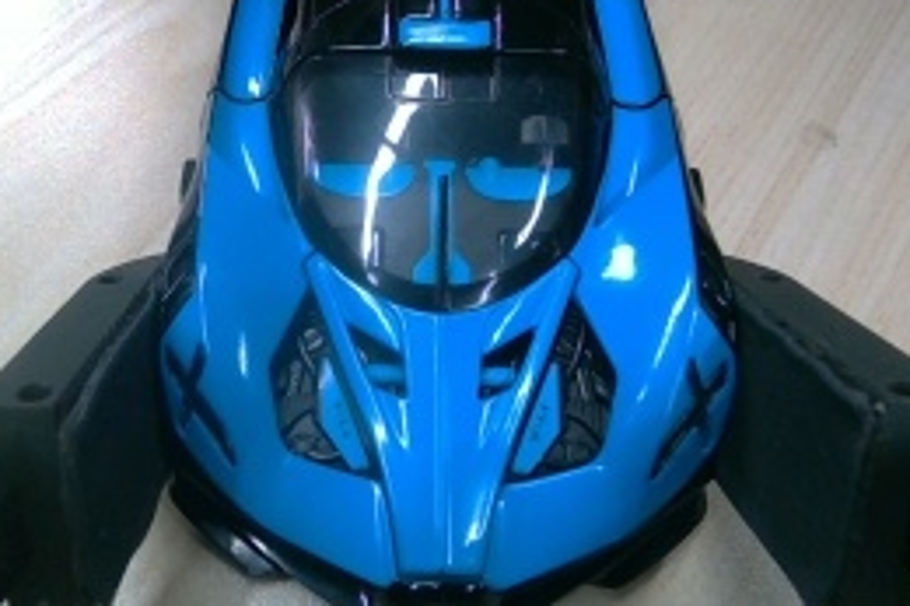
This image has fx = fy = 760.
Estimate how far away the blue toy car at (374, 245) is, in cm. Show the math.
Physical size ≈ 5.9 cm
Edge pixels: (170, 264), (700, 217)
Size in the image = sqrt((700 - 170)^2 + (264 - 217)^2) = 532 px
Distance = focal length * physical size / size in the image = 760 * 5.9 / 532 = 8.4 cm
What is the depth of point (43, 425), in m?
0.061
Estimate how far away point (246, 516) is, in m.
0.076
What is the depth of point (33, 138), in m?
0.131
